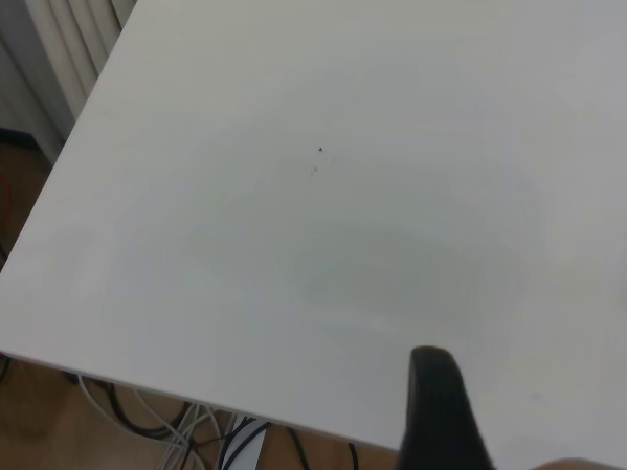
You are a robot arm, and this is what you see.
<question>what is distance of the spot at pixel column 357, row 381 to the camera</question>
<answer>~47.5 centimeters</answer>
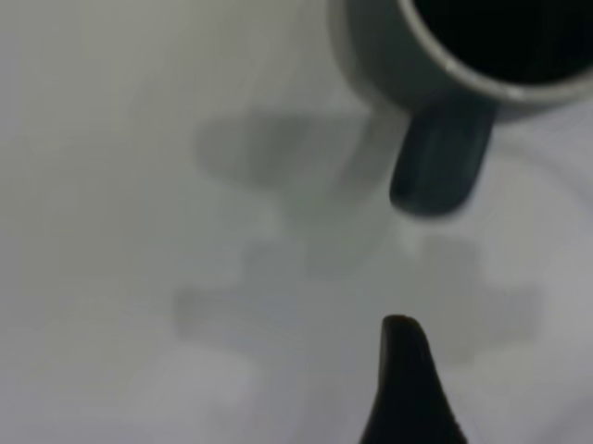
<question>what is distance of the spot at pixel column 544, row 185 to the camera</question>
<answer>~25.8 centimeters</answer>
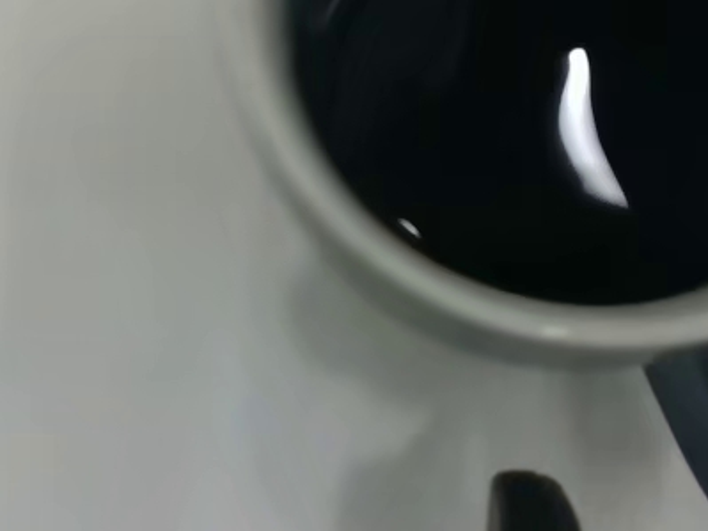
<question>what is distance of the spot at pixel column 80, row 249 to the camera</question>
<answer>~23.5 centimeters</answer>
